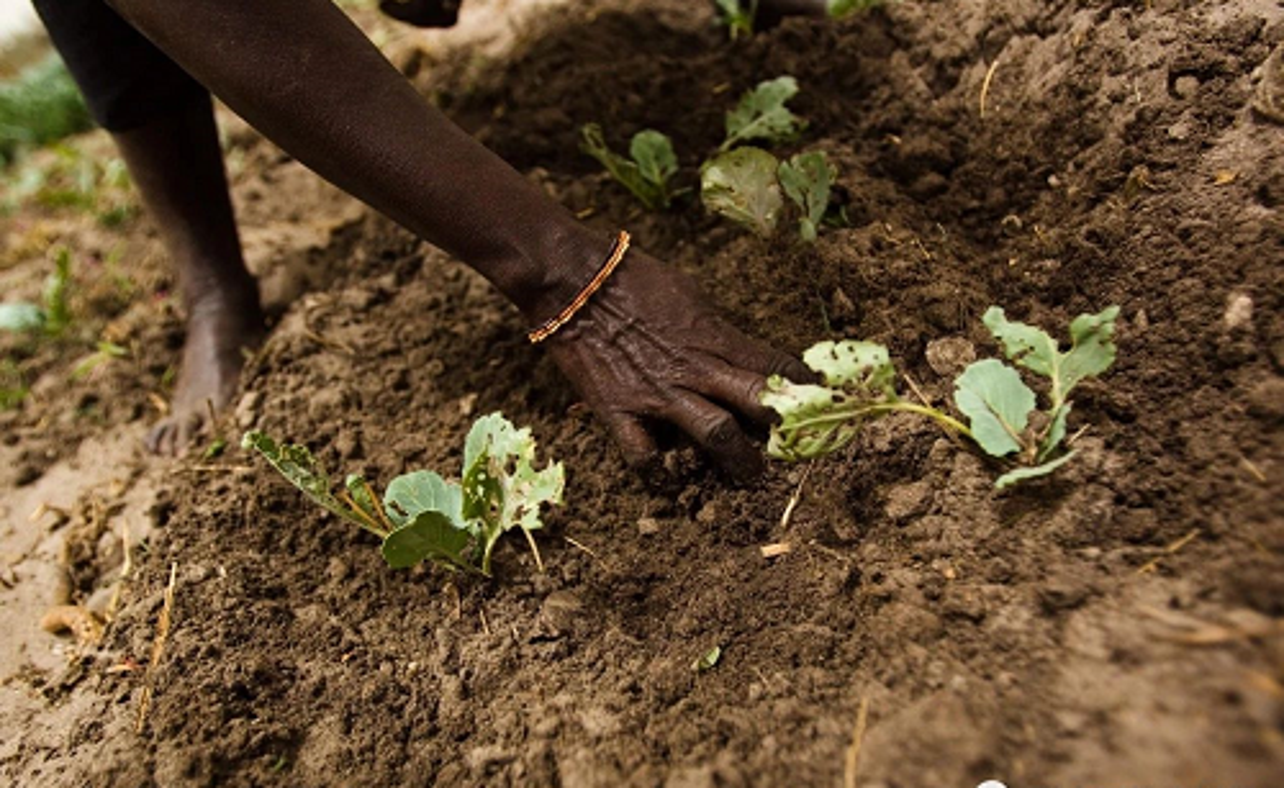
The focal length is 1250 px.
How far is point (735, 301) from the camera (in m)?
0.620
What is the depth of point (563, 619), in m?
0.538
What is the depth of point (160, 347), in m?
0.795
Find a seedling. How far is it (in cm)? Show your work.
Location: (974, 394)
Edge pixels: (763, 404), (1108, 368)
Span in the image = √((1108 − 763)² + (404 − 368)²) = 347 px
Real span ≈ 14.1 cm
Distance from the camera = focal length × real span / span in the image = 1250 × 14.1 / 347 = 50.8 cm
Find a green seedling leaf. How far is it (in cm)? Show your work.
Location: (507, 481)
Edge pixels: (489, 573), (496, 414)
Span in the image = √((496 − 489)² + (573 − 414)²) = 159 px
Real span ≈ 7.0 cm
Distance from the camera = focal length × real span / span in the image = 1250 × 7.0 / 159 = 55.0 cm
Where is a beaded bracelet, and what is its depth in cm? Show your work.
Location: (584, 293)
Edge pixels: (537, 342), (627, 234)
Span in the image = √((627 − 537)² + (342 − 234)²) = 141 px
Real span ≈ 6.8 cm
Distance from the camera = focal length × real span / span in the image = 1250 × 6.8 / 141 = 60.3 cm
